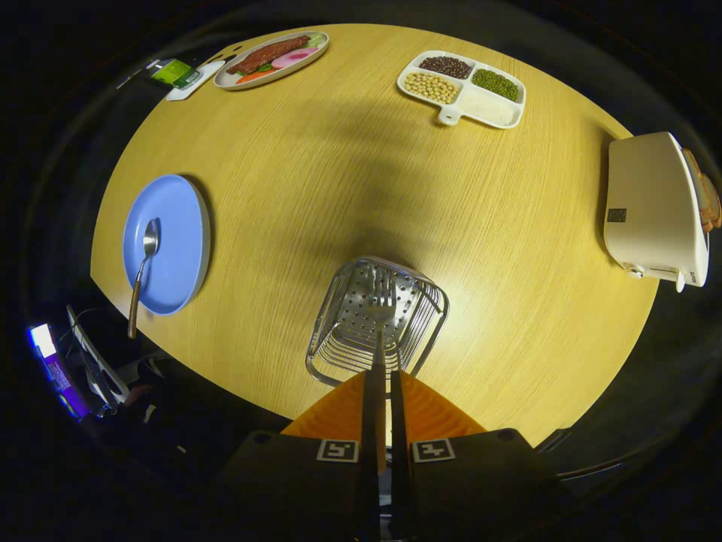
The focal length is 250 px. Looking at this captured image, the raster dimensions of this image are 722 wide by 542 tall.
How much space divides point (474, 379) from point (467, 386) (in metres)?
0.014

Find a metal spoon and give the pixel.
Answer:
(150,241)

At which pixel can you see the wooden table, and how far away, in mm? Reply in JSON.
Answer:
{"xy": [320, 196], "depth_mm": 246}

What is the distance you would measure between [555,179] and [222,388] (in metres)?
0.588

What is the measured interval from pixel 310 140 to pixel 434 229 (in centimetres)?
18.3

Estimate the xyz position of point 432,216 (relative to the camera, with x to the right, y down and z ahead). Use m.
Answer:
(0.069, -0.062, 0.230)

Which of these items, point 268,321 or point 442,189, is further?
point 268,321

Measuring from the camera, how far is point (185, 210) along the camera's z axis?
264 mm

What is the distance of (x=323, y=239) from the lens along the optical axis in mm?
248

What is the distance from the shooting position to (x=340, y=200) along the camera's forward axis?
243 mm

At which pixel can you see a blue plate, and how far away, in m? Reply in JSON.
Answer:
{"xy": [180, 242], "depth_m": 0.272}

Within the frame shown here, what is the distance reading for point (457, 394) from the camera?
23.8cm

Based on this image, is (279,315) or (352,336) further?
(279,315)

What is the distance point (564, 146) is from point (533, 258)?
7.45 inches

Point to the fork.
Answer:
[379,317]

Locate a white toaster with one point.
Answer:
[656,211]

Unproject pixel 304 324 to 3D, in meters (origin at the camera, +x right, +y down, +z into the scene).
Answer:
(-0.062, 0.066, 0.259)

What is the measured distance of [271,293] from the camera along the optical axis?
26.3 centimetres

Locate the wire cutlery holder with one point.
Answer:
[423, 330]

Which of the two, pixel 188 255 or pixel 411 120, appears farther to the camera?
pixel 188 255

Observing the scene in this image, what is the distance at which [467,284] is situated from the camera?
0.749 feet

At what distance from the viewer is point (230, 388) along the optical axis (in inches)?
11.39

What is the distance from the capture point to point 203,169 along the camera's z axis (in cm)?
26.6
